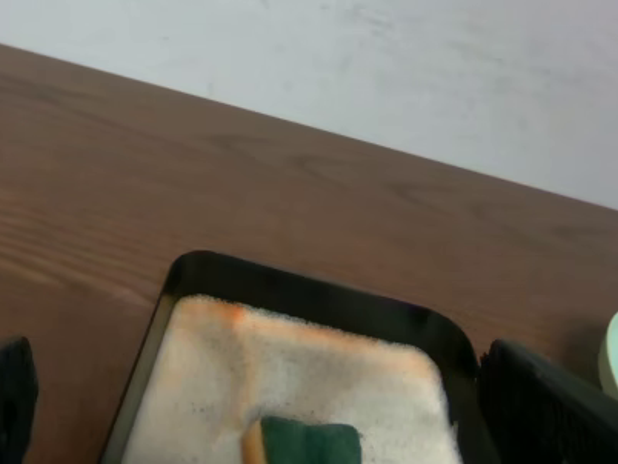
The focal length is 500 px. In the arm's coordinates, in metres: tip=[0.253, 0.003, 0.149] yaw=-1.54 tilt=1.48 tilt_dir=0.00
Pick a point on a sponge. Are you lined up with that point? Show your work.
Sponge: pixel (280, 441)
Where the gripper would land, going straight down: below the image
Error right in the image ≈ 0.049 m
Error up in the image ≈ 0.073 m
Image right, in the arm's axes = (cos(yaw), sin(yaw)) = (cos(-1.54), sin(-1.54)) = (0.031, -1.000)
Image up, in the arm's axes = (-sin(yaw), cos(yaw)) = (1.000, 0.031)
Move = error right × image right + error up × image up = 0.049 × (0.031, -1.000) + 0.073 × (1.000, 0.031) = (0.075, -0.047) m
Target = tip + move = (0.253, 0.003) + (0.075, -0.047) = (0.328, -0.044) m
Distance to move = √(0.075² + (-0.047)²) = 0.089 m
Lined up (within 0.02 m)? 0.089 ≥ 0.02, so no
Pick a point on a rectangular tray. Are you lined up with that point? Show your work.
Rectangular tray: pixel (229, 278)
Where the gripper would land, going straight down: below the image
Error right in the image ≈ 0.019 m
Error up in the image ≈ 0.174 m
Image right, in the arm's axes = (cos(yaw), sin(yaw)) = (cos(-1.54), sin(-1.54)) = (0.031, -1.000)
Image up, in the arm's axes = (-sin(yaw), cos(yaw)) = (1.000, 0.031)
Move = error right × image right + error up × image up = 0.019 × (0.031, -1.000) + 0.174 × (1.000, 0.031) = (0.175, -0.014) m
Target = tip + move = (0.253, 0.003) + (0.175, -0.014) = (0.428, -0.011) m
Distance to move = √(0.175² + (-0.014)²) = 0.176 m
Lined up (within 0.02 m)? 0.176 ≥ 0.02, so no
